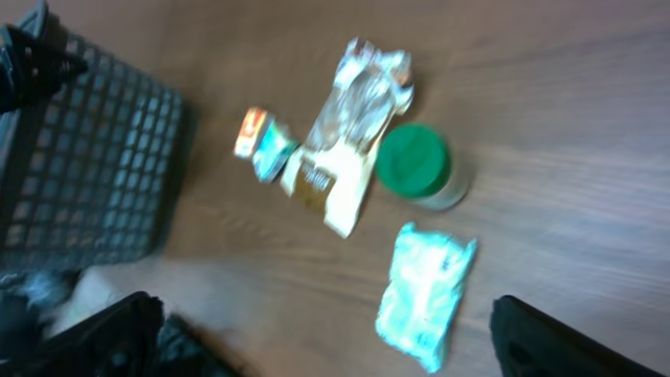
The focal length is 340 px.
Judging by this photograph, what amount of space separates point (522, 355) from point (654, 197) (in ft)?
0.90

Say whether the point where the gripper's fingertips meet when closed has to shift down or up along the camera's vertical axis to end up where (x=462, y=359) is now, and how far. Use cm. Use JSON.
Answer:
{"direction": "down", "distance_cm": 12.8}

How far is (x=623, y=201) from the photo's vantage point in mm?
273

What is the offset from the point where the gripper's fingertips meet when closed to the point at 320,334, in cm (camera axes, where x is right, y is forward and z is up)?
(-1.4, 32.3, -14.7)

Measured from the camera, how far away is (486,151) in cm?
34.6

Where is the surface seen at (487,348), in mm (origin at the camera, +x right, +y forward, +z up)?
(142, 308, -148)

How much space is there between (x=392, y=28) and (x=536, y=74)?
198 mm

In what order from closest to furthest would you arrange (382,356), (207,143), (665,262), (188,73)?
(665,262), (382,356), (207,143), (188,73)

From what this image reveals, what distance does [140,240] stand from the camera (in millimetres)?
634

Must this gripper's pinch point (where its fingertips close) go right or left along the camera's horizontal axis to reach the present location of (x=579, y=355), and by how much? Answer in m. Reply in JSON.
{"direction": "right", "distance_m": 0.047}

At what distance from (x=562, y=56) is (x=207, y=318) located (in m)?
0.59

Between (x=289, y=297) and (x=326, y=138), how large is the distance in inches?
8.63

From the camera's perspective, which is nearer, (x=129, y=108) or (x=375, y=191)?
(x=375, y=191)

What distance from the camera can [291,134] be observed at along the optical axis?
524mm

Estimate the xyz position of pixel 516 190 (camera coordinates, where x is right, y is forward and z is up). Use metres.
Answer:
(0.176, 0.322, -0.003)

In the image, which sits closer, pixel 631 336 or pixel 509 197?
pixel 631 336

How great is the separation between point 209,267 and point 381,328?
0.35 m

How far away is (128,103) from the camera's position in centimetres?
57.9

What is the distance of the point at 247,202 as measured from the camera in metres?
0.55

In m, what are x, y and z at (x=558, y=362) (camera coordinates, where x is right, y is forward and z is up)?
(0.046, 0.069, -0.036)

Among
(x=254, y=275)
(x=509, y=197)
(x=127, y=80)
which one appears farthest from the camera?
(x=127, y=80)

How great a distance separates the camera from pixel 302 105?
524mm

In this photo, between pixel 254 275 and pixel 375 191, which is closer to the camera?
pixel 375 191

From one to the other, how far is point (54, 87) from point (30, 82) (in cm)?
9.2

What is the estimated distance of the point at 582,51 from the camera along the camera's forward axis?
0.31m

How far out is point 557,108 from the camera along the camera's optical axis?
12.40 inches

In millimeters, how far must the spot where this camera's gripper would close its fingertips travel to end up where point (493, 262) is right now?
275
